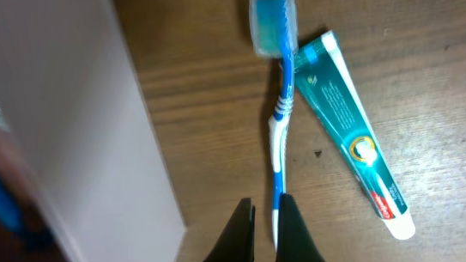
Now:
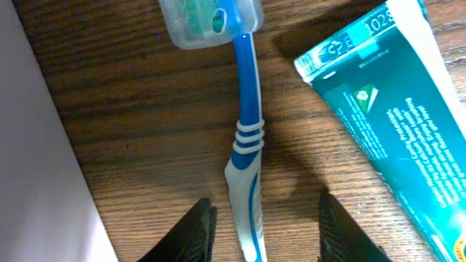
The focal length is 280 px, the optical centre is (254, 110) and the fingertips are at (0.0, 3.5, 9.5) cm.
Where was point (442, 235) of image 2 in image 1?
[345, 143]
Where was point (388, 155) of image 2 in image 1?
[322, 108]
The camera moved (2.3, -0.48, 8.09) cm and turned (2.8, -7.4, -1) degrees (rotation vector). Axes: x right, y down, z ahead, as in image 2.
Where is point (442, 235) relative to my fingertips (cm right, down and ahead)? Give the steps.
Match in image 1: (345, 143)
Lens distortion: small
With the camera's turn undone = (345, 143) rotated by (-2.8, 7.4, 1) degrees = (387, 161)
Parallax in y = 161 - 235 = -74 px
Pixels from centre = 161 - 110 = 51 px
Depth = (focal length * move down - pixels from centre * move ahead) / parallax = (280 * (-0.48) - 51 * 8.09) / (-74) = (-134.4 - 412.59) / (-74) = -546.99 / (-74) = 7.4 cm
Right of the camera = (x - centre x) * depth / focal length = (442 - 254) * 7.4 / 280 = 5.0 cm
Down from the camera = (y - centre y) * depth / focal length = (235 - 110) * 7.4 / 280 = 3.3 cm
From the fingertips = (right, down, depth) - fingertips = (5.0, 3.3, 7.4) - (0.0, 3.5, 9.5) = (5.0, -0.2, -2.1) cm
Between the fingers? no
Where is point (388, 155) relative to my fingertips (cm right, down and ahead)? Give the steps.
Match in image 1: (322, 108)
Lens distortion: small
With the camera's turn undone = (322, 108) rotated by (-2.8, 7.4, 1) degrees = (362, 123)
Parallax in y = 123 - 155 = -32 px
Pixels from centre = 123 - 110 = 13 px
Depth = (focal length * move down - pixels from centre * move ahead) / parallax = (280 * (-0.48) - 13 * 8.09) / (-32) = (-134.4 - 105.17) / (-32) = -239.57 / (-32) = 7.5 cm
Right of the camera = (x - centre x) * depth / focal length = (388 - 254) * 7.5 / 280 = 3.6 cm
Down from the camera = (y - centre y) * depth / focal length = (155 - 110) * 7.5 / 280 = 1.2 cm
From the fingertips = (right, down, depth) - fingertips = (3.6, 1.2, 7.5) - (0.0, 3.5, 9.5) = (3.6, -2.3, -2.0) cm
Between the fingers? no
